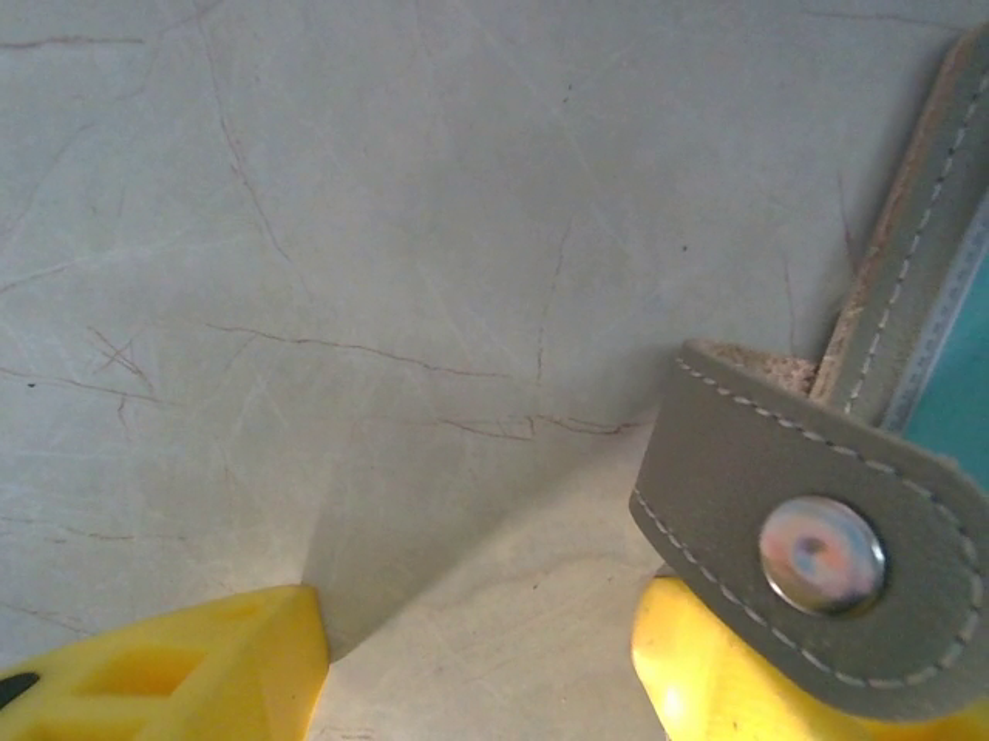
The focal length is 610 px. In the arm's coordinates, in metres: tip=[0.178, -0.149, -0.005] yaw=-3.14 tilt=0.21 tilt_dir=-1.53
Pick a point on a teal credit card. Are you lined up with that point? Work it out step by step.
Teal credit card: at (938, 408)
Where the gripper would land: (490, 601)
Error right in the picture ≈ 0.055 m
Error up in the picture ≈ 0.034 m
Picture right, in the arm's axes = (cos(yaw), sin(yaw)) = (cos(-3.14), sin(-3.14)) = (-1.000, -0.002)
Picture up, in the arm's axes = (-sin(yaw), cos(yaw)) = (0.002, -1.000)
Move = error right × picture right + error up × picture up = 0.055 × (-1.000, -0.002) + 0.034 × (0.002, -1.000) = (-0.055, -0.034) m
Goal = tip + move = (0.178, -0.149) + (-0.055, -0.034) = (0.123, -0.183) m
Length of the move = √((-0.055)² + (-0.034)²) = 0.065 m
Lined up (within 0.02 m)? 0.065 ≥ 0.02, so no
